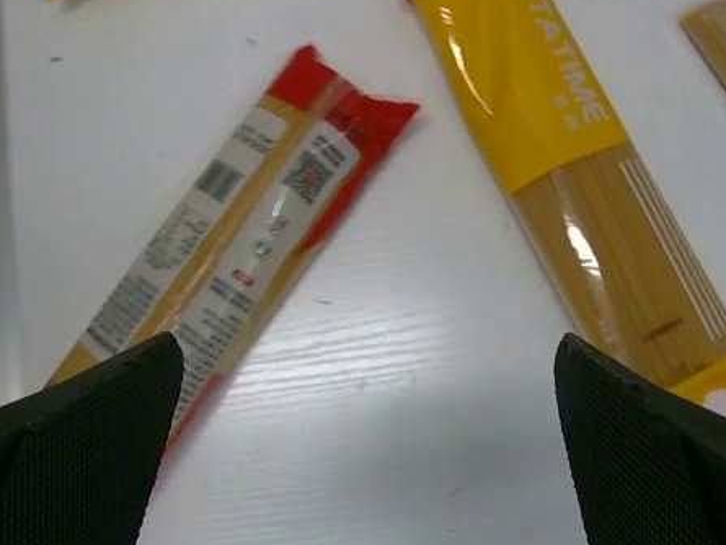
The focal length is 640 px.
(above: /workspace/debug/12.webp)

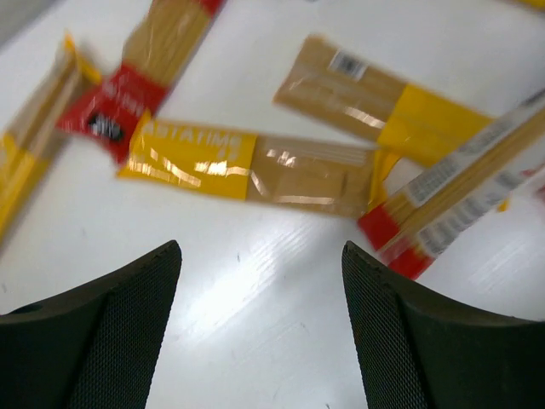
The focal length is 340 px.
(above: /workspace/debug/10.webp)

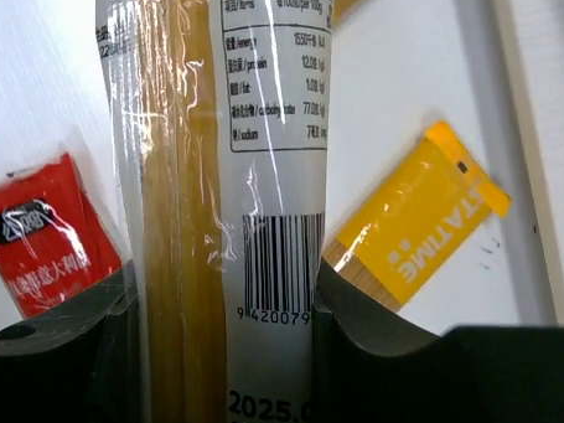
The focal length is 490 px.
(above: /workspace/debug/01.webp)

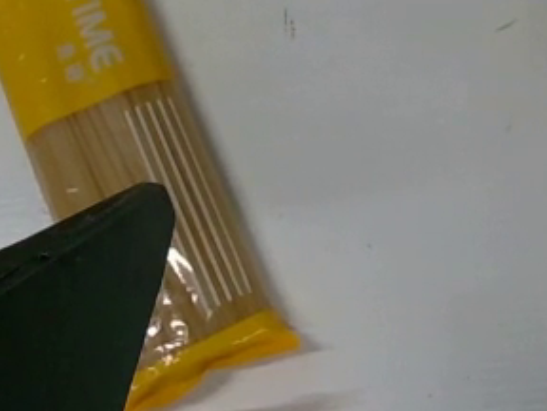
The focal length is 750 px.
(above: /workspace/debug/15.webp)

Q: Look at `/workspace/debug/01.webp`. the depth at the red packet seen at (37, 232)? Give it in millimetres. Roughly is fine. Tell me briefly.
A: Roughly 308mm.
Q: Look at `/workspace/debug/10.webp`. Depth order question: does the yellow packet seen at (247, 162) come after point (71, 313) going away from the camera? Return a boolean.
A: True
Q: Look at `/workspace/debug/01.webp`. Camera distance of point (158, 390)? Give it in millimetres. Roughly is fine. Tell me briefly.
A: 96mm.
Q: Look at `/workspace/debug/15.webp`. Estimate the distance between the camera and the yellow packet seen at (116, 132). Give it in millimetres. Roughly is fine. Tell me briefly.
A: The depth is 390mm.
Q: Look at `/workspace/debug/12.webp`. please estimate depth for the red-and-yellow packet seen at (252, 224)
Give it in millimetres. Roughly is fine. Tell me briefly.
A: 337mm, roughly.
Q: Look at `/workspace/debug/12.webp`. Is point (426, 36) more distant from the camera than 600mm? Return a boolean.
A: False
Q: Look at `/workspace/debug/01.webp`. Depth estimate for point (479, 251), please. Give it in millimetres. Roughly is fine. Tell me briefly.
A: 426mm.
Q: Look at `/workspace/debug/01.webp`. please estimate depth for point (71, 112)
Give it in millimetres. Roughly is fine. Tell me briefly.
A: I'd estimate 334mm.
